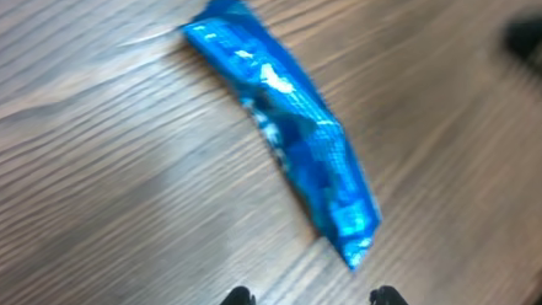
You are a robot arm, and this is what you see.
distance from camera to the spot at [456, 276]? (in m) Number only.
0.323
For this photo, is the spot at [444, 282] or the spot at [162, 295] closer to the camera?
spot at [162, 295]
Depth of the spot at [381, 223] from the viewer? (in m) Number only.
0.299
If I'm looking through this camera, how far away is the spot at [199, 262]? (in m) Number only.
0.256
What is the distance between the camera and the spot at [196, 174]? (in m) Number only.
0.255
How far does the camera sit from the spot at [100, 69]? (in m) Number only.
0.237
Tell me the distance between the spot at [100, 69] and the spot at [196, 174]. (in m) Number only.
0.080
